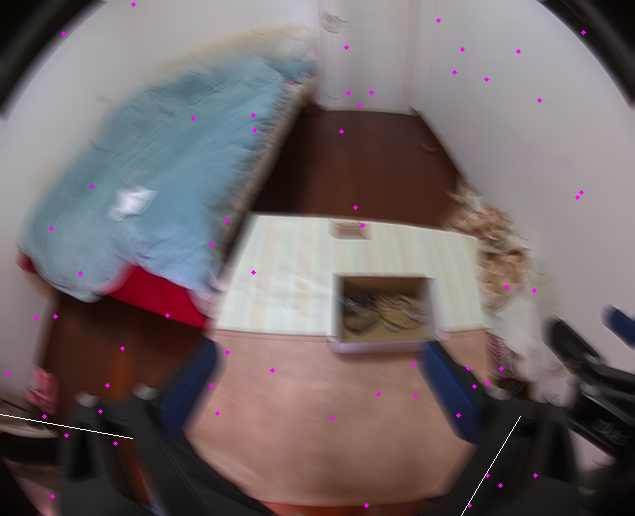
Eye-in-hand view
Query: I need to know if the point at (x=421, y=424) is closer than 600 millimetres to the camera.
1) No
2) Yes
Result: 2
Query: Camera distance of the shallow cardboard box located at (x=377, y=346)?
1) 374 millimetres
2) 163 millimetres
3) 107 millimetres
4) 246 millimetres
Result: 1
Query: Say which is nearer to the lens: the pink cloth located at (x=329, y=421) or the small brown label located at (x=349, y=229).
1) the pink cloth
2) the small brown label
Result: 1
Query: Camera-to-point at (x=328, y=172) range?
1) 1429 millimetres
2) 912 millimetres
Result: 1
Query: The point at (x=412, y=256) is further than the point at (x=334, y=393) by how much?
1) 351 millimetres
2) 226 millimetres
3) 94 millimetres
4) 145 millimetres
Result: 4
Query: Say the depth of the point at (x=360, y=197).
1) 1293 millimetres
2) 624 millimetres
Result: 1
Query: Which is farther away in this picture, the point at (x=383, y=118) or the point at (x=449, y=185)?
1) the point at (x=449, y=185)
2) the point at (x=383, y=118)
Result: 2
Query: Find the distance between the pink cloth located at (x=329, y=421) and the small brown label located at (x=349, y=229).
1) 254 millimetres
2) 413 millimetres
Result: 2
